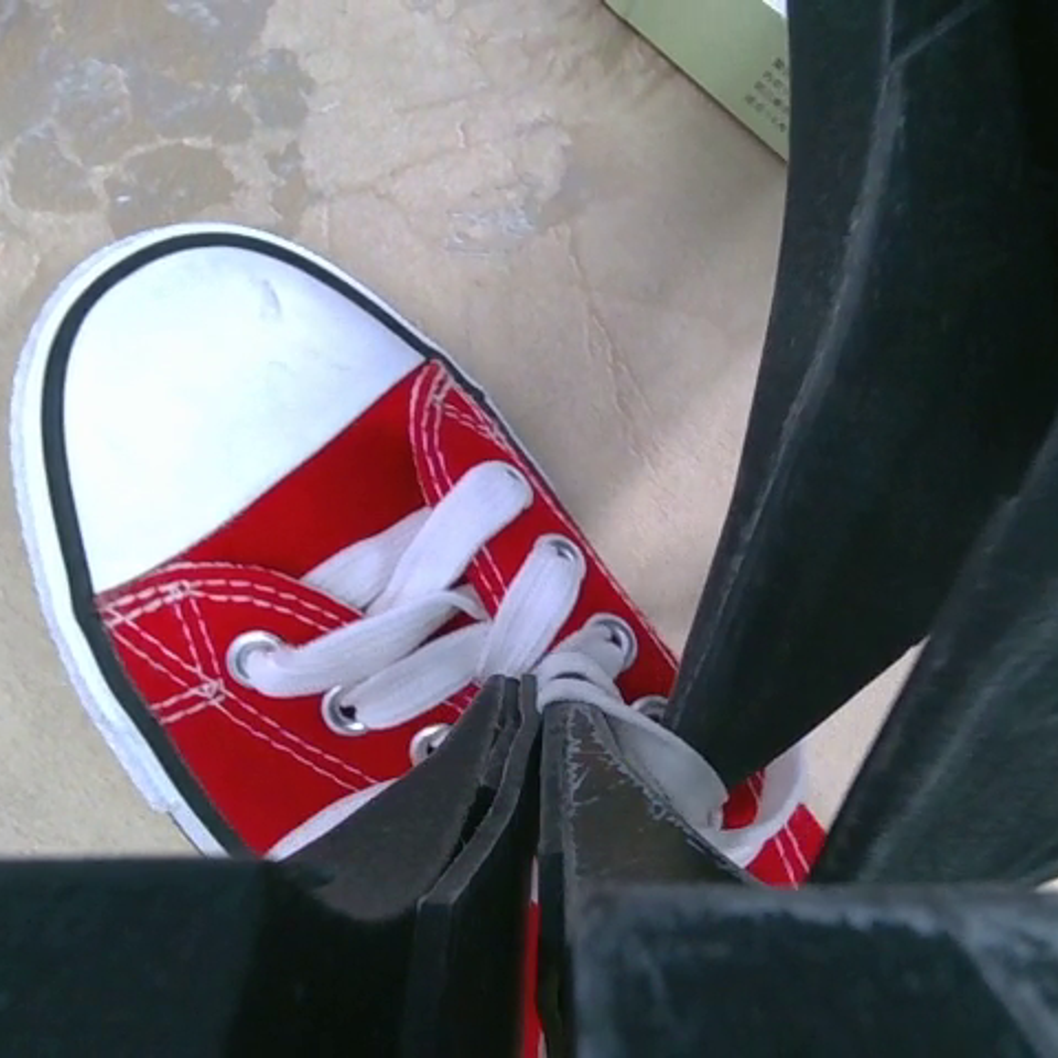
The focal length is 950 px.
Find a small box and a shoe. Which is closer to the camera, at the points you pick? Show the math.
Small box: pixel (743, 78), depth ~ 23.9 cm
Shoe: pixel (307, 549), depth ~ 15.3 cm
Comparison: 15.3 < 23.9
Answer: shoe
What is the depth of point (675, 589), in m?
0.220
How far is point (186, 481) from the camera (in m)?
0.146
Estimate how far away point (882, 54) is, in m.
0.096
